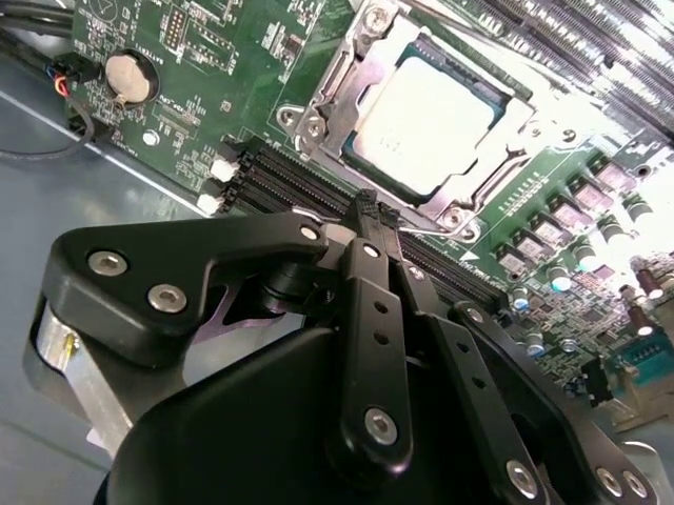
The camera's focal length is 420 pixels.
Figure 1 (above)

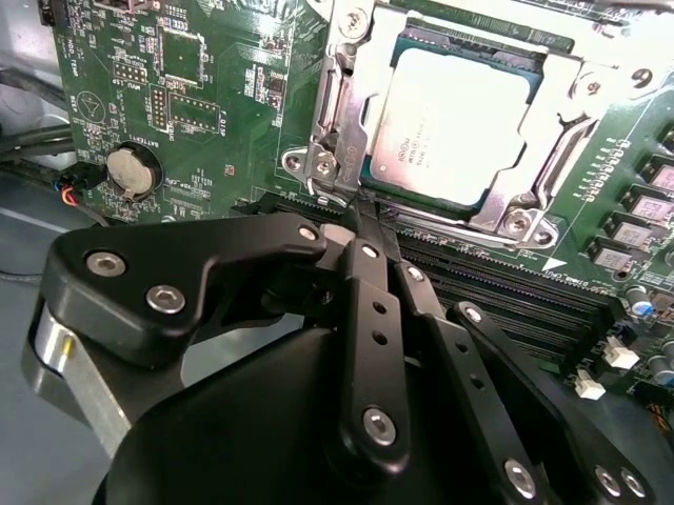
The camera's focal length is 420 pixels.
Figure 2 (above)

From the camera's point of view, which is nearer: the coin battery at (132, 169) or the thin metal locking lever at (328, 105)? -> the thin metal locking lever
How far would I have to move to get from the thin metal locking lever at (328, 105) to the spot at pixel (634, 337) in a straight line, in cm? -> around 13.0 centimeters
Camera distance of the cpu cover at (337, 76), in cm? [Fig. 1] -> around 15.5 centimeters
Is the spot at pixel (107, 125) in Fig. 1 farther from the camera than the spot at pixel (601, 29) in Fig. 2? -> yes
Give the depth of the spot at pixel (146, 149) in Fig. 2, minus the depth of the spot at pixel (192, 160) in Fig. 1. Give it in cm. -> -3.1 centimeters
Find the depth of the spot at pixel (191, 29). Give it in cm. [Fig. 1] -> around 16.3 centimeters
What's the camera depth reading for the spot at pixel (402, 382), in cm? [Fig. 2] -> around 7.4 centimeters
